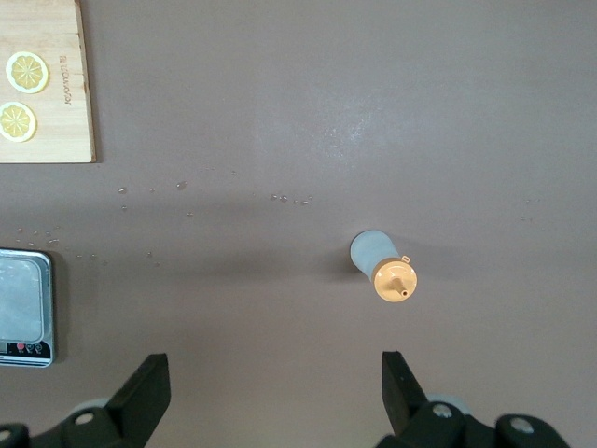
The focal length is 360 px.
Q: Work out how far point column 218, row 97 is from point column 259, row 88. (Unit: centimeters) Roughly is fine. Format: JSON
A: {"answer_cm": 7}
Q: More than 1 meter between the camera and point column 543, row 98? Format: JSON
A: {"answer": false}
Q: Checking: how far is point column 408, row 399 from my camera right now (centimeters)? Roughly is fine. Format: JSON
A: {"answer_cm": 11}
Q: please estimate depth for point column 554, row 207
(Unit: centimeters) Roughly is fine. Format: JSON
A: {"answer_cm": 59}
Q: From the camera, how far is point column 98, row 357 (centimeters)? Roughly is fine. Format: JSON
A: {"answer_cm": 63}
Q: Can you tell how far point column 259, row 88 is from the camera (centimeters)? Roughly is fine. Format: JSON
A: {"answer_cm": 55}
